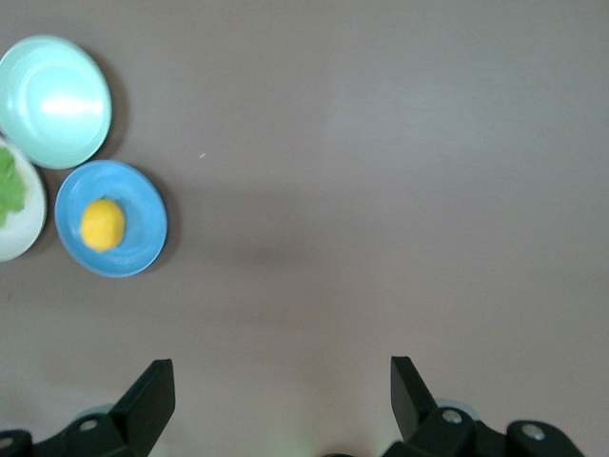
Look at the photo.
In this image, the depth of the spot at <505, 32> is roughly 20.4 inches.
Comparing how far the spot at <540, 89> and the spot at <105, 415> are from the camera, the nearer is the spot at <105, 415>.
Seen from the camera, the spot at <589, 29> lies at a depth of 20.0 inches.
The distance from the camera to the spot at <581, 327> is 23.7 inches.
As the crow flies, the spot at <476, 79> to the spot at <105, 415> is 23.4 inches.
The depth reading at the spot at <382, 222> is 23.6 inches.
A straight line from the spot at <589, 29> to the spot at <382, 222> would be 15.3 inches long.
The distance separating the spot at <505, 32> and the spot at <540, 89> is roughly 3.7 inches.
